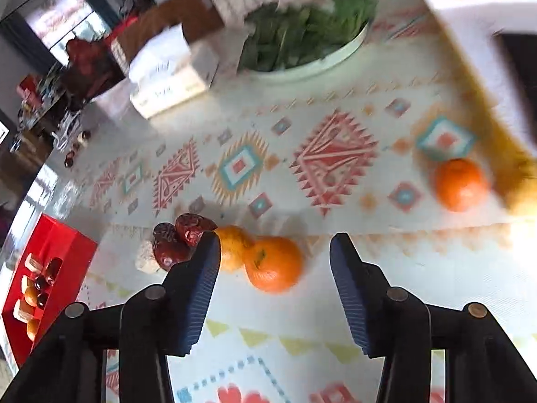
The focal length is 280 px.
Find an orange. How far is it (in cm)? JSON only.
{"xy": [273, 264], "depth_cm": 15.6}
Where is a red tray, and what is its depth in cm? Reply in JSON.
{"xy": [51, 238], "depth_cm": 38.8}
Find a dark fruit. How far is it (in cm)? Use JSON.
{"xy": [191, 226], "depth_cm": 21.2}
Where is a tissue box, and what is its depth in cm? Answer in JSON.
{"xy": [158, 93], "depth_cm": 41.3}
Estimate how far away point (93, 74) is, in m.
3.062
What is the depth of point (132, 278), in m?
0.242
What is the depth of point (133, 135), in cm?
45.7
